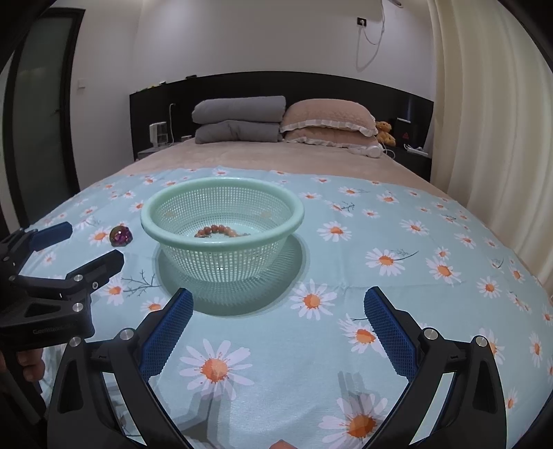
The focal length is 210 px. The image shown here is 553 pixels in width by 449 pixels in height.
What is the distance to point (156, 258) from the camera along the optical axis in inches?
10.53

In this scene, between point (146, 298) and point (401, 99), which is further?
point (401, 99)

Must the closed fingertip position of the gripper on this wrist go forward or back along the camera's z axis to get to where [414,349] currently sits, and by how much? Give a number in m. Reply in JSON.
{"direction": "back", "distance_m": 0.072}

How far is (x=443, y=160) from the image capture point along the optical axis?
1131 mm

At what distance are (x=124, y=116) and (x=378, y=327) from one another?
2.520 metres

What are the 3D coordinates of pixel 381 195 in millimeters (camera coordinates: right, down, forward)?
(281, -93, 516)

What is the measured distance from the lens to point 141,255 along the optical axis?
0.269 m

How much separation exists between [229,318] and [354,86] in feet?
6.144

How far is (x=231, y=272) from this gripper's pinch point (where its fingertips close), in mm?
100

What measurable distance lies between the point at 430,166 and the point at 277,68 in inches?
58.97

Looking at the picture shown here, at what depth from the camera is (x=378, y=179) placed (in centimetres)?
65.4

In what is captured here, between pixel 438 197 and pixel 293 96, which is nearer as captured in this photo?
pixel 438 197

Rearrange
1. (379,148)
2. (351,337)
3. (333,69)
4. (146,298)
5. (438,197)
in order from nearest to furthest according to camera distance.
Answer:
(351,337) → (146,298) → (438,197) → (379,148) → (333,69)

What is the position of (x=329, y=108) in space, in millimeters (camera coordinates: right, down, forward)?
(356, -813, 1225)

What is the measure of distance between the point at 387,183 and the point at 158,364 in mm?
714

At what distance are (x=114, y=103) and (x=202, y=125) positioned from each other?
118.6cm

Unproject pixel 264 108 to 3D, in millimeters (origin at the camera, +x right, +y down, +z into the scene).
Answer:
(-73, -787, 1222)

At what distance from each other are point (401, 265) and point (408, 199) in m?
0.328

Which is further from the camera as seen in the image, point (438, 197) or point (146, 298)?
point (438, 197)

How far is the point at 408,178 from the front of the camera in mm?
739

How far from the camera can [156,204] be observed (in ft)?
0.828

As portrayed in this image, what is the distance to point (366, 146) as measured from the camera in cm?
124.3

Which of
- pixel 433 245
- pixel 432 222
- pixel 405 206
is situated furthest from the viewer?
pixel 405 206

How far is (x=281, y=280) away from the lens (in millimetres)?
252

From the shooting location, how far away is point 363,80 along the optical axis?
4.412ft

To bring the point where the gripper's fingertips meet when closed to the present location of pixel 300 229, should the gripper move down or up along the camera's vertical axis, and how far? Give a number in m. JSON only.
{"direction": "up", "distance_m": 0.037}

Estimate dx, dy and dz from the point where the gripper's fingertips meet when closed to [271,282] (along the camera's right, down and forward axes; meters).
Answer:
(-0.006, 0.026, 0.118)
